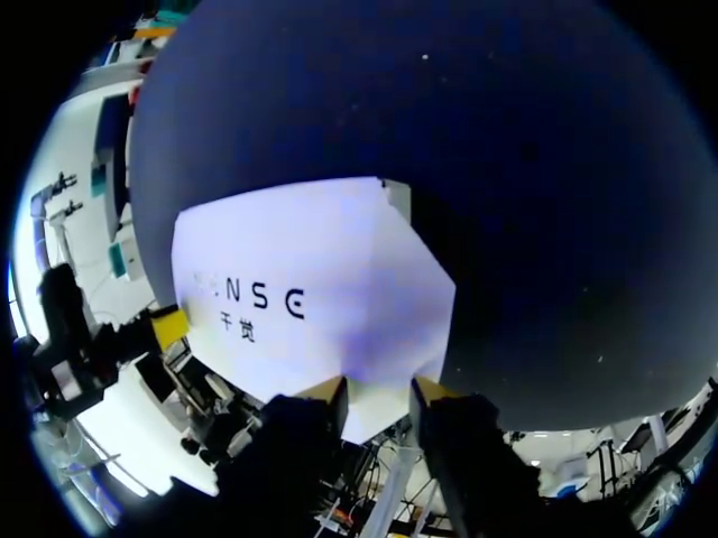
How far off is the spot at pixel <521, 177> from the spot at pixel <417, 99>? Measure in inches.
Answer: Approximately 2.7in.
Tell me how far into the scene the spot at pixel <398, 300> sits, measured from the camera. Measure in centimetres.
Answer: Approximately 9.7cm.
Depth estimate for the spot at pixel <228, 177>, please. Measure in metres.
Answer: Approximately 0.165m.
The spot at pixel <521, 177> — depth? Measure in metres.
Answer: Approximately 0.094m.
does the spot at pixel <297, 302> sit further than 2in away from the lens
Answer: Yes.
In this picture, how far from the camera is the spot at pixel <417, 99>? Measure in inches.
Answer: Approximately 3.8in.
